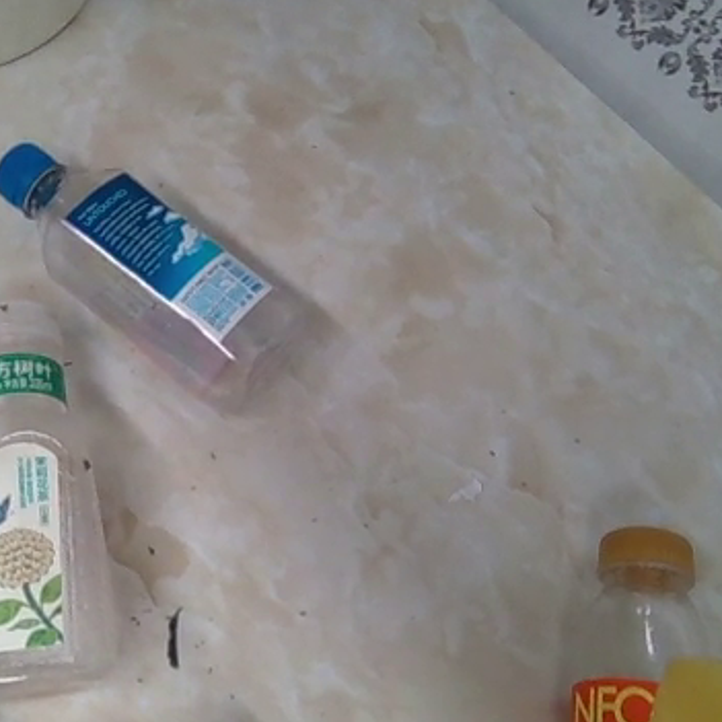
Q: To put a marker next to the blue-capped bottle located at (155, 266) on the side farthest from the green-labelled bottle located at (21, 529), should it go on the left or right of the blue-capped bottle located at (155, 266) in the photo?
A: right
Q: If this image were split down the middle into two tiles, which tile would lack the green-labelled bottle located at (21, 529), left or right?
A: right
